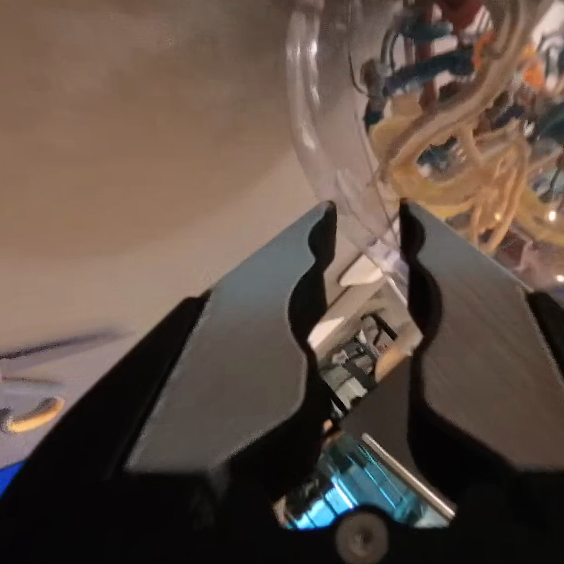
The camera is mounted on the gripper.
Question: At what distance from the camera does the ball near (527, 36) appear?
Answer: Its depth is about 0.122 m.

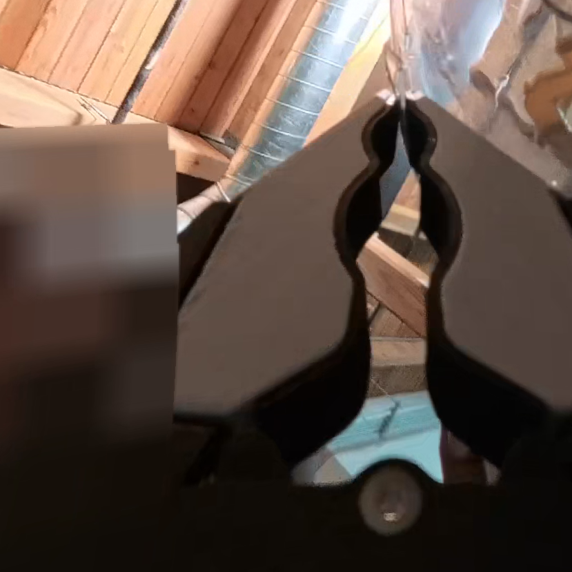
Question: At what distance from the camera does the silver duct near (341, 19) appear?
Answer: Its depth is about 2.219 m.

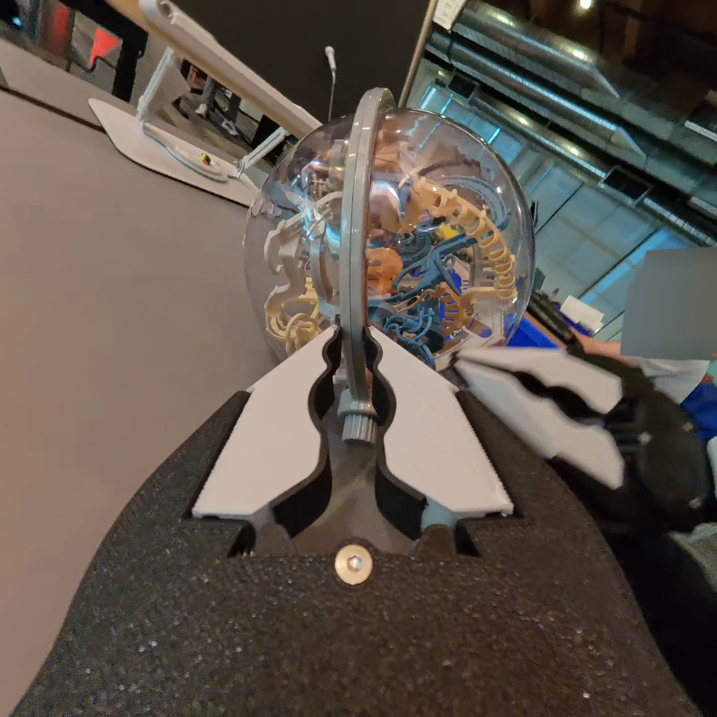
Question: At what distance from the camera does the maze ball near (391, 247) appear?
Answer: Its depth is about 0.146 m.

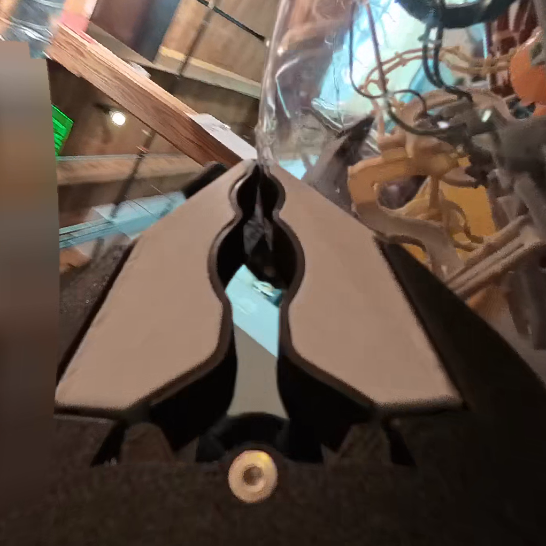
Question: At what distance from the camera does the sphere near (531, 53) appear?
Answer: Its depth is about 0.090 m.

